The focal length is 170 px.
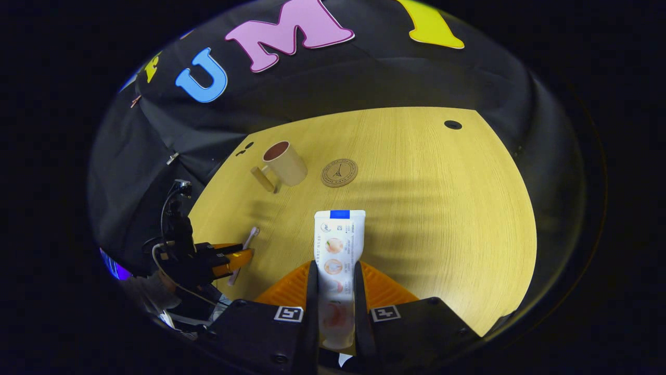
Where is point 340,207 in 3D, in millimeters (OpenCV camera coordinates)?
(14, 35, 336)

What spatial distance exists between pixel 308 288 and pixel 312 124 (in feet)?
2.145

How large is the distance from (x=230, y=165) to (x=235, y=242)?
1.590 ft

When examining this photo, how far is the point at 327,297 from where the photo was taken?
0.115 m

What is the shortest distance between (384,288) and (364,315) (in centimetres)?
3.2

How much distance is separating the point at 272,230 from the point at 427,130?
1.646 ft

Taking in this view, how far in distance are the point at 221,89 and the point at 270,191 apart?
564 millimetres

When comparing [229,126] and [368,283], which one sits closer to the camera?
[368,283]

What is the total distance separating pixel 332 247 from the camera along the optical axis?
133mm

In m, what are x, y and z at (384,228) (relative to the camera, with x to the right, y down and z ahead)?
(0.086, 0.071, 0.271)

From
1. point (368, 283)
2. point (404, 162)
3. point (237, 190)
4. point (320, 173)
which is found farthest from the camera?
point (237, 190)

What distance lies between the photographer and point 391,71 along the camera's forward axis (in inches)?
14.07

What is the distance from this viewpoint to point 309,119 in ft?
2.151

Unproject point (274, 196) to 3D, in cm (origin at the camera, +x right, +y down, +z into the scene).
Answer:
(-16.3, 1.4, 43.8)

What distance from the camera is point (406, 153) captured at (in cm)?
36.4

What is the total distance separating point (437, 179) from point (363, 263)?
0.848 ft

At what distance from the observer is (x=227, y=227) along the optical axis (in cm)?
43.7

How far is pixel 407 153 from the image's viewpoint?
361 mm

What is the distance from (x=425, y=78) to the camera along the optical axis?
1.118 ft

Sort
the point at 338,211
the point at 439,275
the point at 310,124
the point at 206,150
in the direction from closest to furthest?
1. the point at 338,211
2. the point at 439,275
3. the point at 310,124
4. the point at 206,150

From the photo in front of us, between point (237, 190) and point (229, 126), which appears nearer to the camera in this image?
point (237, 190)

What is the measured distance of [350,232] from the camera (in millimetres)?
136

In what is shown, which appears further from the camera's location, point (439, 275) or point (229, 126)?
point (229, 126)
